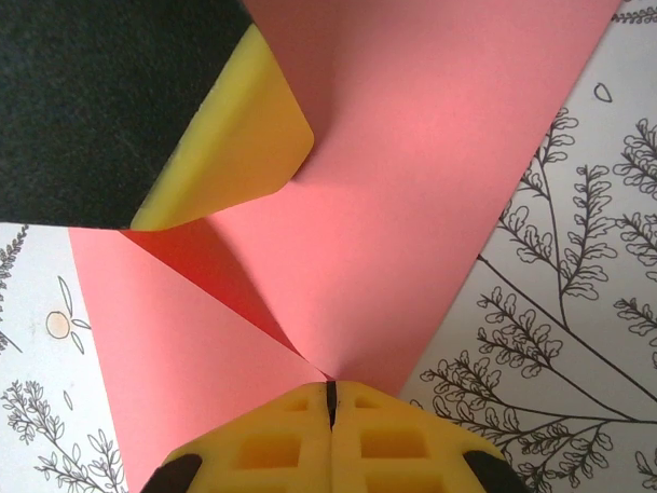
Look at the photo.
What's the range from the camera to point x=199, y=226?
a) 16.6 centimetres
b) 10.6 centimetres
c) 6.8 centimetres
b

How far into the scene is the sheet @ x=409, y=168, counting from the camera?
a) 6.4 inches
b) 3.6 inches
b

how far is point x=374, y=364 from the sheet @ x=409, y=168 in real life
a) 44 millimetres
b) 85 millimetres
a

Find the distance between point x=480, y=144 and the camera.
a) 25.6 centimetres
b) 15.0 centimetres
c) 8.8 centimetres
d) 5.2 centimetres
c

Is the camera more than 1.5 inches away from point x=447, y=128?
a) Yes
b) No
a

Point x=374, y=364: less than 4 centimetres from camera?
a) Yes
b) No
b

